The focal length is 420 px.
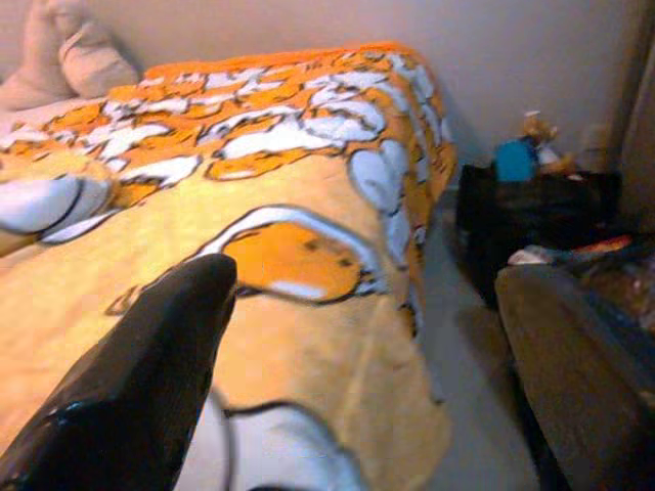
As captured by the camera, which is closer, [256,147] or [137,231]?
[137,231]

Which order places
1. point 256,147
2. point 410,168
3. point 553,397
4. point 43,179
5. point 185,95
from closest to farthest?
point 553,397 → point 43,179 → point 256,147 → point 410,168 → point 185,95

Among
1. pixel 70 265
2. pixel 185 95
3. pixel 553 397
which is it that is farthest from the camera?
pixel 185 95

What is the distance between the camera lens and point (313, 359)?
0.960ft

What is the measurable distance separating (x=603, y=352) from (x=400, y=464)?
34.9 cm

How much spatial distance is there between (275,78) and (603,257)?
804 millimetres

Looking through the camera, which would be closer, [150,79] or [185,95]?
[185,95]

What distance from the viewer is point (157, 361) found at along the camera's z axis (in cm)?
6.3

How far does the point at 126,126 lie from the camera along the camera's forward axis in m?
0.836

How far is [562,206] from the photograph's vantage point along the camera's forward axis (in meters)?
0.978

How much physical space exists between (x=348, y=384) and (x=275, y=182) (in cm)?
24.3

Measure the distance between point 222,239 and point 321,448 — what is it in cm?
19.9

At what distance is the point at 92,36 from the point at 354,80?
2.726ft

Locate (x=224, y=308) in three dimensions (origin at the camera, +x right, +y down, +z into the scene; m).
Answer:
(-0.024, 0.014, 0.094)

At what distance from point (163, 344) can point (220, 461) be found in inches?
7.66

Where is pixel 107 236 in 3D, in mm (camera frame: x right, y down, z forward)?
(-218, -8, 405)

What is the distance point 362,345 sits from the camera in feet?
1.105

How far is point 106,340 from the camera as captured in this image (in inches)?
2.62

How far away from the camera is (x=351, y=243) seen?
16.28 inches

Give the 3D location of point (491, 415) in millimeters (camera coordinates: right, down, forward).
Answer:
(328, 352, 851)

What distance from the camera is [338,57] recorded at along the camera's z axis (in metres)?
1.114

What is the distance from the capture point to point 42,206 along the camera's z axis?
449mm
